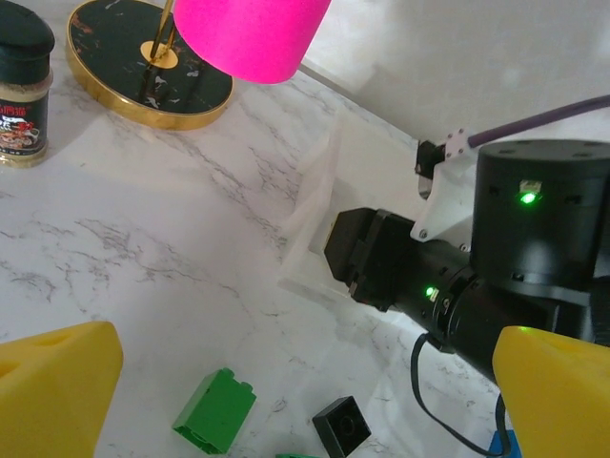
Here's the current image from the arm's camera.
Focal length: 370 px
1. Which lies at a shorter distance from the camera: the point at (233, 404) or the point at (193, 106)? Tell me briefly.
It's the point at (233, 404).
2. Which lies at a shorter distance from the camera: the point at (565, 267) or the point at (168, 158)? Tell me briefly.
It's the point at (565, 267).
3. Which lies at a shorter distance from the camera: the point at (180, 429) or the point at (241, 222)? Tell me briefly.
It's the point at (180, 429).
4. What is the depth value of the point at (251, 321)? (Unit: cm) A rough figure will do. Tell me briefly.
Approximately 31 cm.
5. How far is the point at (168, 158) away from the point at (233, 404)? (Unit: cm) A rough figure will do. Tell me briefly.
Straight line: 22 cm.
